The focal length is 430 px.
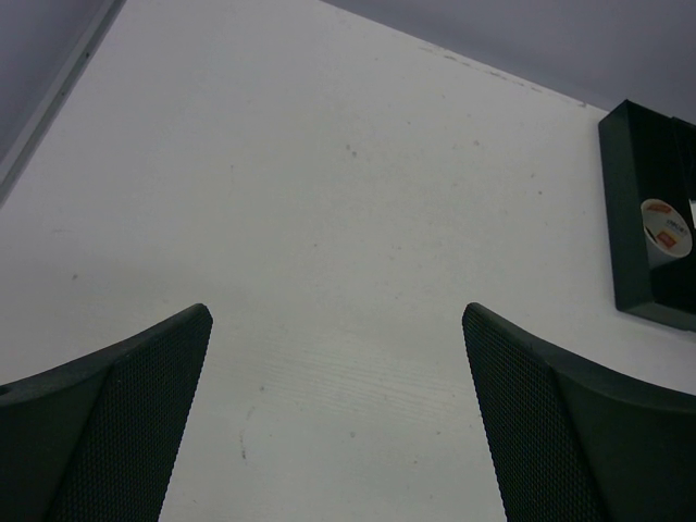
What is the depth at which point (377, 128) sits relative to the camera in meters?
0.524

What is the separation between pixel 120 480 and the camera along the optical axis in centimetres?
9.4

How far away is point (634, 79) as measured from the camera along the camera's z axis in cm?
63.9

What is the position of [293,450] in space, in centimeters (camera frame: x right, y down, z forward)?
(-5.3, 16.0, 36.3)

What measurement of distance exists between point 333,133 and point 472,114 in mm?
210

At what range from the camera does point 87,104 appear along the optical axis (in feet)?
1.413

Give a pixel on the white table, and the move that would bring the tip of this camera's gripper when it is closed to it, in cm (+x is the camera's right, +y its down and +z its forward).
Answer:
(327,163), offset (-2.3, -13.9, 33.6)

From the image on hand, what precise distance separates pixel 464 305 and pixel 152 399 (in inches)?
15.55

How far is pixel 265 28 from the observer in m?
0.536

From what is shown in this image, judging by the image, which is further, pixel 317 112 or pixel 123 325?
pixel 317 112

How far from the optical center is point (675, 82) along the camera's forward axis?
0.632m

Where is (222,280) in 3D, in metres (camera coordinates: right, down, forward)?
(-0.125, 0.015, 0.401)

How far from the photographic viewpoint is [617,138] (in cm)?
60.3

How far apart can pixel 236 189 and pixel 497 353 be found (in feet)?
1.236

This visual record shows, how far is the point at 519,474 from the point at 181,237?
375 millimetres

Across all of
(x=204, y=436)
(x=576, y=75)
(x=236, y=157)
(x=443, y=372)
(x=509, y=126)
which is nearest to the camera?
(x=204, y=436)

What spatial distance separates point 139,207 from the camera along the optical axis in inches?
15.97

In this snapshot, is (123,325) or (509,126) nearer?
(123,325)
